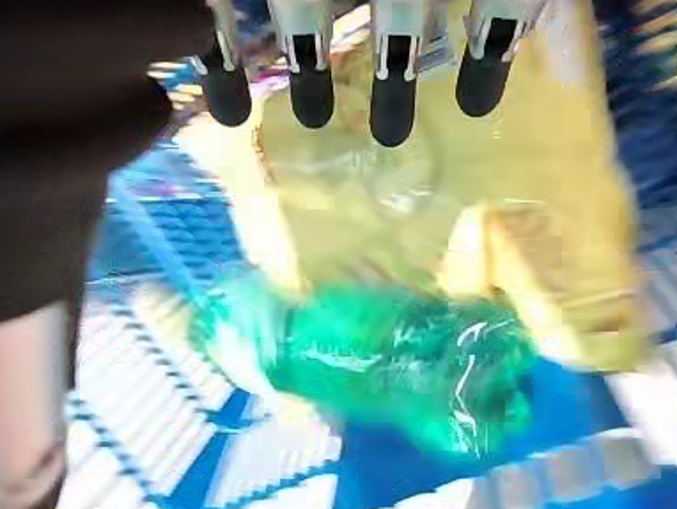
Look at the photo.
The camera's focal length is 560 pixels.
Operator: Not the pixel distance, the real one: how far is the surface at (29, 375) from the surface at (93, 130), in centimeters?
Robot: Somewhere around 3.7 cm.
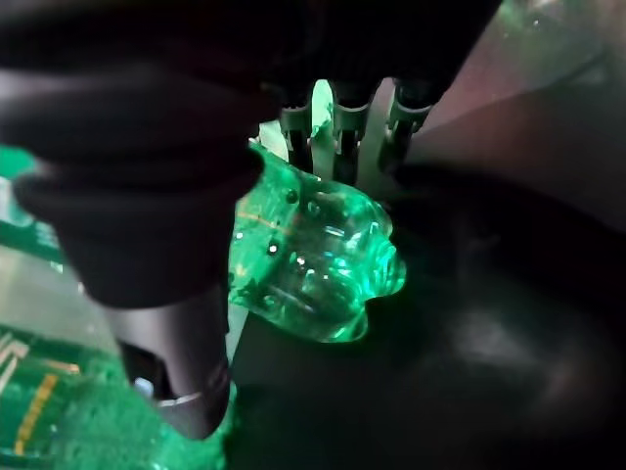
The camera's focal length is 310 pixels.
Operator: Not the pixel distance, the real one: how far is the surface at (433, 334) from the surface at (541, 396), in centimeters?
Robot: Somewhere around 3.7 cm.
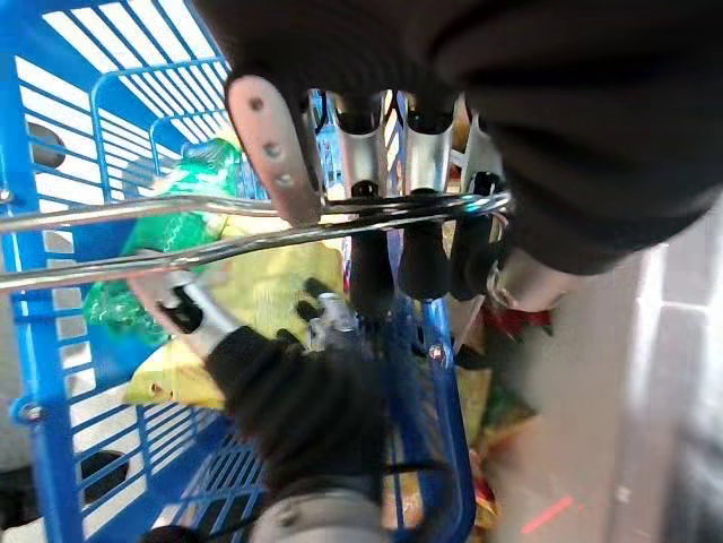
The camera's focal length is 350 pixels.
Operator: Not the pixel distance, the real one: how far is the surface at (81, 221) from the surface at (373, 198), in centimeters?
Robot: Somewhere around 9.8 cm.
